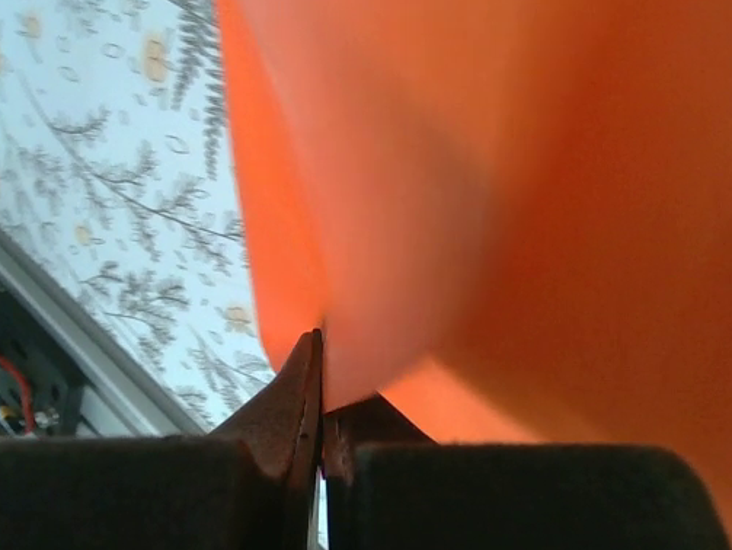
Distance of the spot at pixel (67,2) from the lens? A rough figure will do.
Answer: Approximately 212 mm.
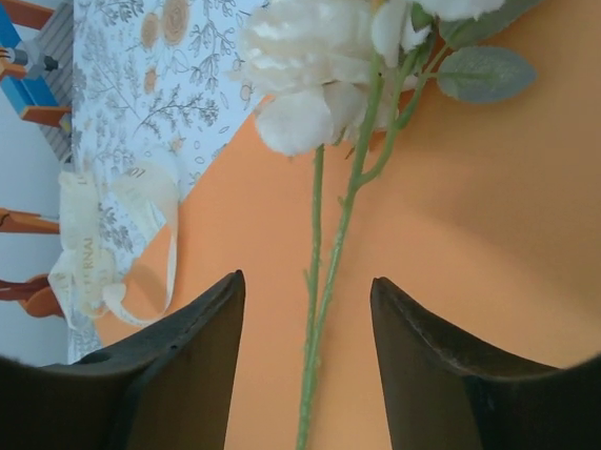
Distance of the spot at pixel (524,80) from the lens? A rough figure will do.
Answer: Approximately 137 mm.
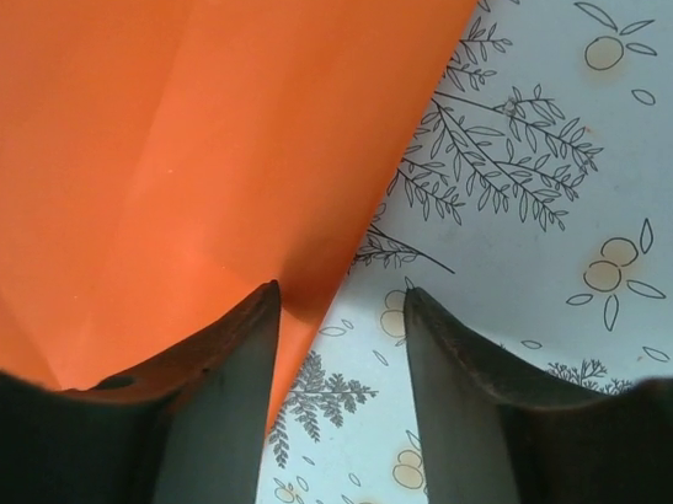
Distance of the spot at pixel (119,138) from the lens? A rough figure will do.
Answer: Approximately 163 mm.
